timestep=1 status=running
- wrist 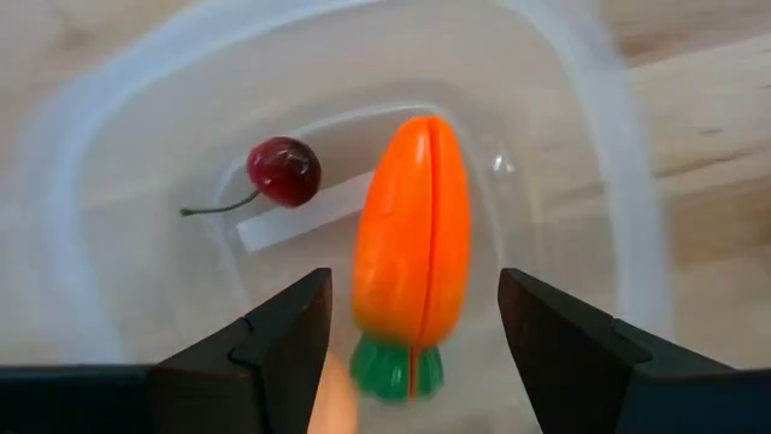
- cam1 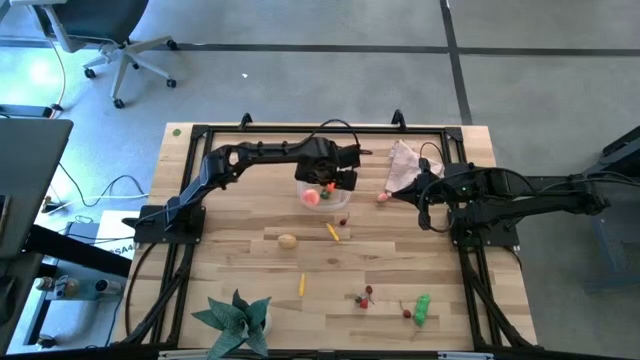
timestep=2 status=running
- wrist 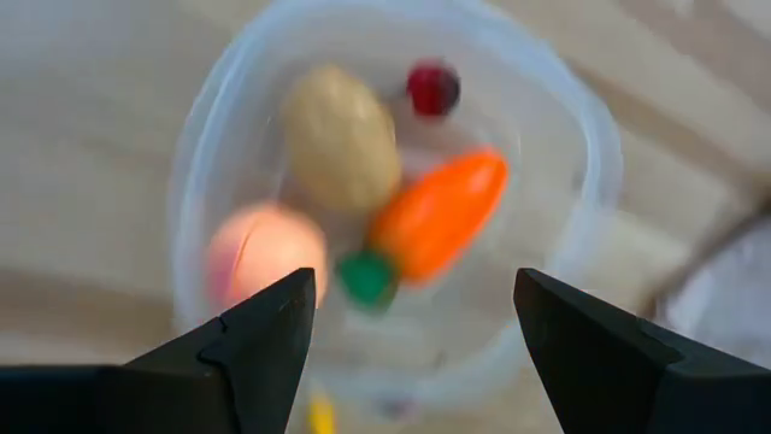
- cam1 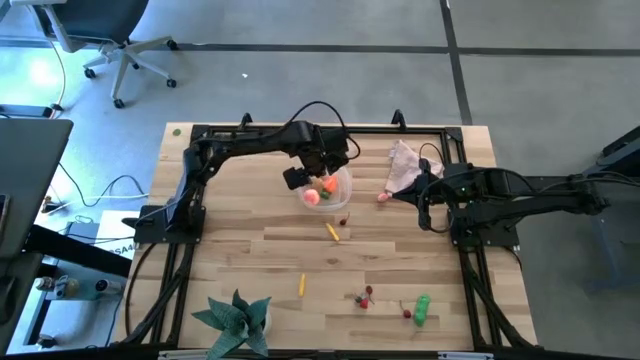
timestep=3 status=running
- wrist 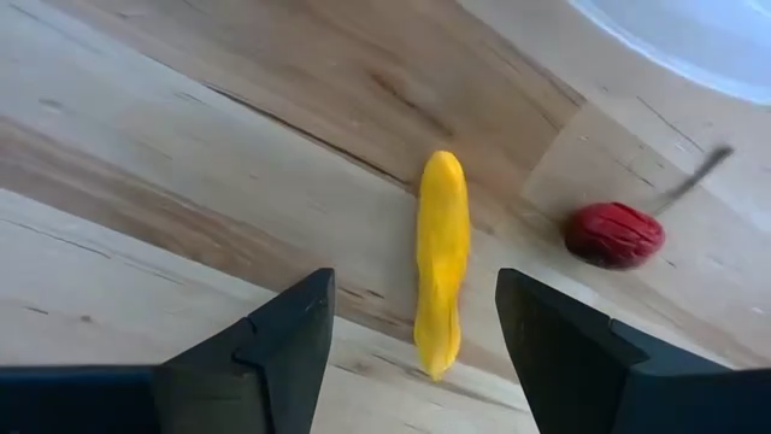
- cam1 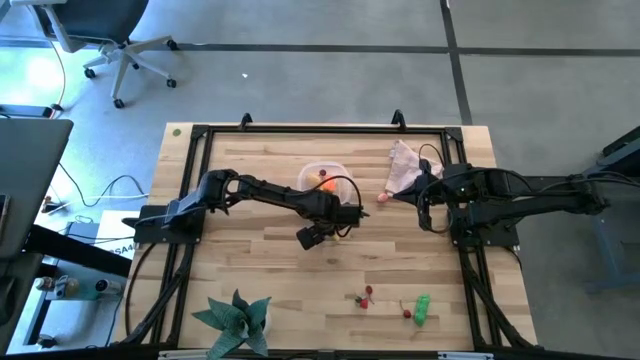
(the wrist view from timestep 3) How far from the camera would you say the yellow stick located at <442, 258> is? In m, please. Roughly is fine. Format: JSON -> {"answer_m": 0.11}
